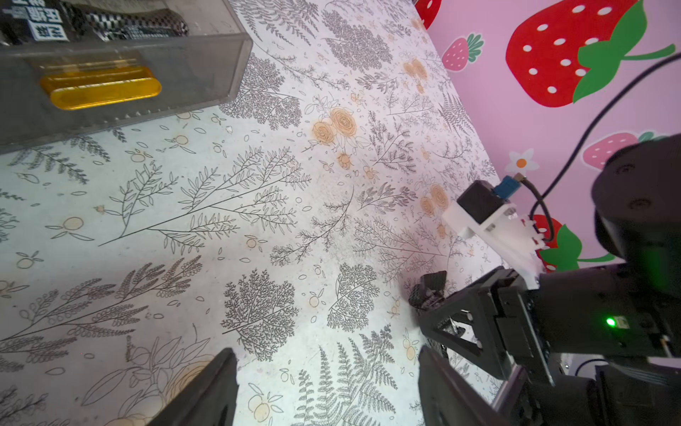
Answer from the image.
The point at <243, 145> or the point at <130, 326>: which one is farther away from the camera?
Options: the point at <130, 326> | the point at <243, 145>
the point at <243, 145>

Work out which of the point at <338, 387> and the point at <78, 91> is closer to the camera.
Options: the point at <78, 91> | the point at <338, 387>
the point at <78, 91>

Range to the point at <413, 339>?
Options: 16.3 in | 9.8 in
9.8 in

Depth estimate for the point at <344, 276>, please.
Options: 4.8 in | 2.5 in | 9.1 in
9.1 in

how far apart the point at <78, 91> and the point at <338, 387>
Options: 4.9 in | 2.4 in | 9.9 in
9.9 in

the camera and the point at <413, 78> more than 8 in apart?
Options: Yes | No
Yes

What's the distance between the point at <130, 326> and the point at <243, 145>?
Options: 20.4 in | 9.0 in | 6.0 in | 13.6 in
6.0 in

